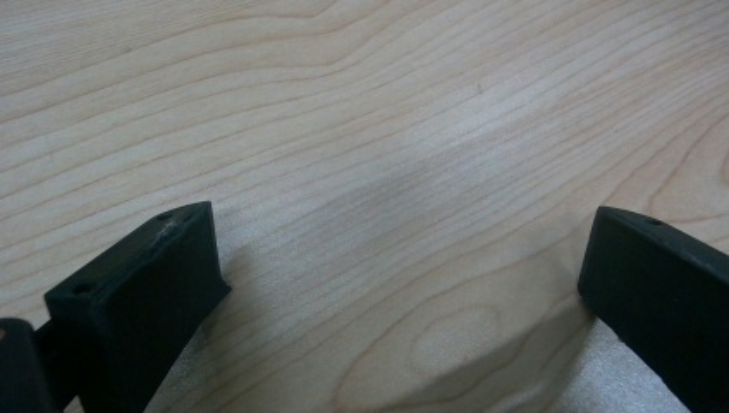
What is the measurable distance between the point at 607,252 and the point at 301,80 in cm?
10.0

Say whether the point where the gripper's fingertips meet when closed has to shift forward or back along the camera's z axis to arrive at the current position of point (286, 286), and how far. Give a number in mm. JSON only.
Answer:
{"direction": "back", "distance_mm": 17}

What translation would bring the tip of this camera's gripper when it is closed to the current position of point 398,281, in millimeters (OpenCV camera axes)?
(-1, 12, -16)

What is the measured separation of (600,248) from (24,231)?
147 millimetres

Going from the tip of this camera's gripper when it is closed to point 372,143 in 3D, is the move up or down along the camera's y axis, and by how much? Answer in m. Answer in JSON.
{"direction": "up", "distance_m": 0.027}

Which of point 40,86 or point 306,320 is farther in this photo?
point 40,86

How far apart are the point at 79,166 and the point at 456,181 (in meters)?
0.112

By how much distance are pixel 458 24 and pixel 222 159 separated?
96 mm

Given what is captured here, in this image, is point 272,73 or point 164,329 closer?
point 164,329

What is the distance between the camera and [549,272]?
0.098 meters

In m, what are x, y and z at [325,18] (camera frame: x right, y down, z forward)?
(-0.014, -0.070, 0.137)

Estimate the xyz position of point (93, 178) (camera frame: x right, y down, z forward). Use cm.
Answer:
(-8.0, -0.9, 10.9)

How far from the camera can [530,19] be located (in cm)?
13.8

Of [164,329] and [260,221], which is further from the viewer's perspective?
[260,221]

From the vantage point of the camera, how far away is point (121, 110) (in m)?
0.119

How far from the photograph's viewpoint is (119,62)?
12.8 centimetres

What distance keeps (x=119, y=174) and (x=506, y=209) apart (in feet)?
0.372

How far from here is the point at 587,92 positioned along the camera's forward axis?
123 mm

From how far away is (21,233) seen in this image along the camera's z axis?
10.2cm

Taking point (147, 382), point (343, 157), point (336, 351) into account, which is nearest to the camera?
point (147, 382)

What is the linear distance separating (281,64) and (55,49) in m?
0.080

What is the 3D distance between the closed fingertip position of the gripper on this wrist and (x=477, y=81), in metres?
0.058

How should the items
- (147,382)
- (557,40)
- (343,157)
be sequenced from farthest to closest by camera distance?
(557,40) > (343,157) > (147,382)

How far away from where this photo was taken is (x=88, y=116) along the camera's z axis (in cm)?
11.8

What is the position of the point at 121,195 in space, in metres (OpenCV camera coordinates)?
(-0.070, -0.003, 0.107)

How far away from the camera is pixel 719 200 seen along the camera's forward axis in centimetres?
10.7

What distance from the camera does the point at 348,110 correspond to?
0.392ft
